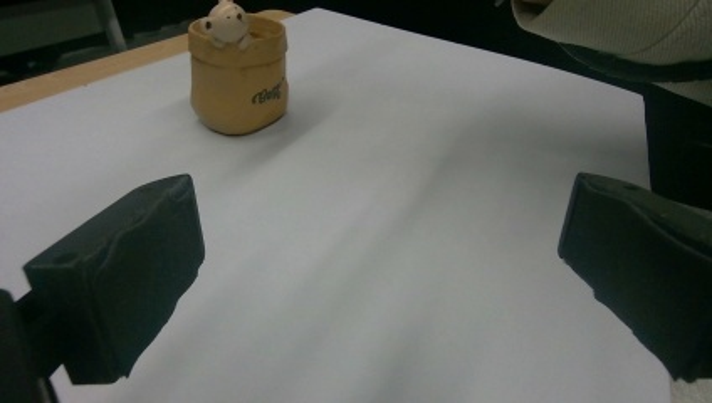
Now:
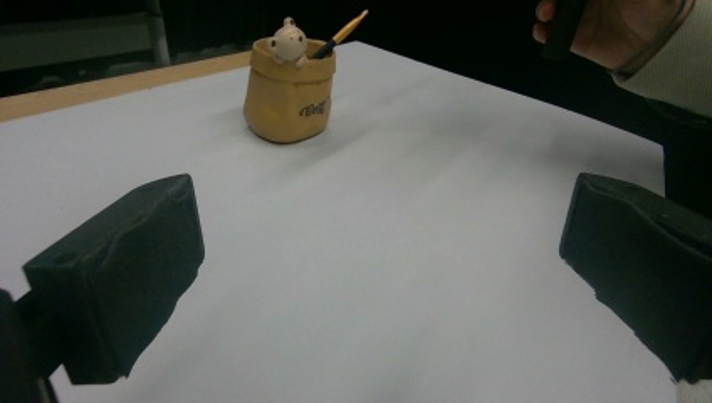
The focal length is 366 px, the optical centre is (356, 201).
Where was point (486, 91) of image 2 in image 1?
[458, 53]
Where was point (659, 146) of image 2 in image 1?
[638, 98]
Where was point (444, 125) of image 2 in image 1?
[415, 95]
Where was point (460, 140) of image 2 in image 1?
[433, 111]
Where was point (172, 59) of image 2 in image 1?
[127, 41]
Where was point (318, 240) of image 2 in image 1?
[281, 246]
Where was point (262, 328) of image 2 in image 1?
[222, 358]
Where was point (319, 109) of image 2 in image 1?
[275, 94]
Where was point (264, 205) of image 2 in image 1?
[220, 210]
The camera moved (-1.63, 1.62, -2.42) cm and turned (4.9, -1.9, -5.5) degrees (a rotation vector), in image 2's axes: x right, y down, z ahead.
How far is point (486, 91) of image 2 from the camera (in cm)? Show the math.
In image 1: (458, 53)
Lens distortion: small
Corrected for the turn = (458, 53) rotated by (-4.9, 1.9, 5.5) degrees = (480, 98)
Shift in y = 98 − 91 = 7 px, too small to triangulate
Estimated depth ≈ 56.8 cm
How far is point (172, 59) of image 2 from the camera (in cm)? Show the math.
In image 1: (127, 41)
Lens distortion: small
Corrected for the turn = (127, 41) rotated by (-4.9, 1.9, 5.5) degrees = (165, 60)
Shift in x = 165 − 172 = -7 px, too small to triangulate
Estimated depth ≈ 176.7 cm
